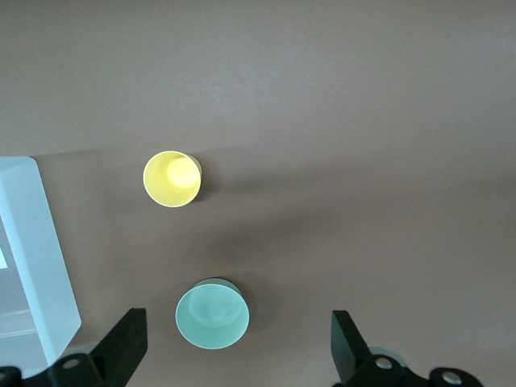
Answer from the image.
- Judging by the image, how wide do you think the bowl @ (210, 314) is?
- Around 0.114 m.
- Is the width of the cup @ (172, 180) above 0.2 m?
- No.
